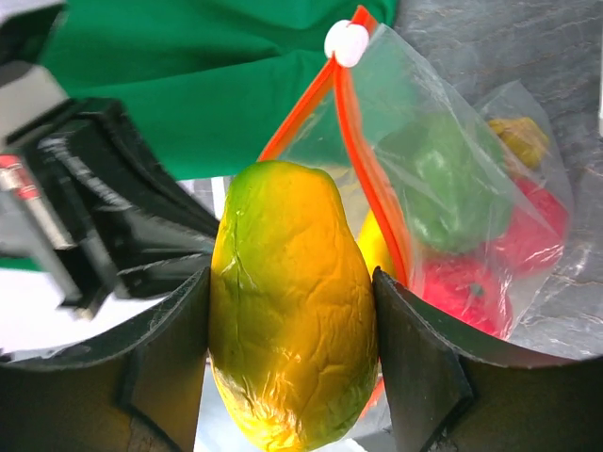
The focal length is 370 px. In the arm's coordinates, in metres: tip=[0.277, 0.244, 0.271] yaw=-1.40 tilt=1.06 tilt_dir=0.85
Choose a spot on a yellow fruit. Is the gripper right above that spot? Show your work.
Yellow fruit: pixel (294, 322)
Where the gripper would land: (515, 226)
Offset right in the image ≈ 0.025 m, after correcting for the viewing angle (in raw pixels, the point is left of the landing spot)
Offset up in the image ≈ -0.005 m
Image right, in the arm's axes = (cos(yaw), sin(yaw)) = (cos(-1.40), sin(-1.40)) = (0.170, -0.985)
Image up, in the arm's axes = (-sin(yaw), cos(yaw)) = (0.985, 0.170)
Move = offset right · image right + offset up · image up = 0.025 · (0.170, -0.985) + (-0.005) · (0.985, 0.170) = (-0.001, -0.025) m
Goal = tip + move = (0.277, 0.244) + (-0.001, -0.025) = (0.276, 0.219) m
Distance to move = √((-0.001)² + (-0.025)²) = 0.025 m
Lined up (within 0.02 m)? 0.025 ≥ 0.02, so no
